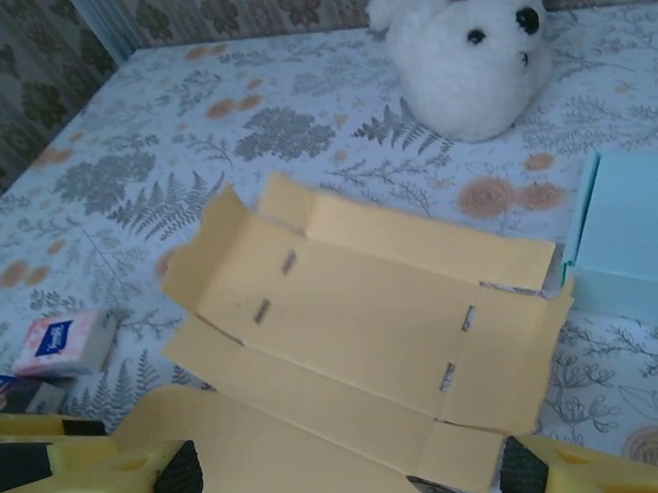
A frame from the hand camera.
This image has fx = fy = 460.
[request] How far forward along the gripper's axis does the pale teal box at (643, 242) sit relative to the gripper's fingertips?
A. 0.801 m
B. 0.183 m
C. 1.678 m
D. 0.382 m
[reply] B.
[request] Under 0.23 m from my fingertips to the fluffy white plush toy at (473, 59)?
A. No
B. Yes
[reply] A.
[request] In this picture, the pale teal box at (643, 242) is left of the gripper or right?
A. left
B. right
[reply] B.
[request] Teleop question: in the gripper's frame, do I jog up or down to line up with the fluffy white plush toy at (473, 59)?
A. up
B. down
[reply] A.
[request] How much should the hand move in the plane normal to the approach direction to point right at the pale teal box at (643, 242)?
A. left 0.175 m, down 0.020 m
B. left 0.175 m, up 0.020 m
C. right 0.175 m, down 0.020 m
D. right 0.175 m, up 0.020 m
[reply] C.
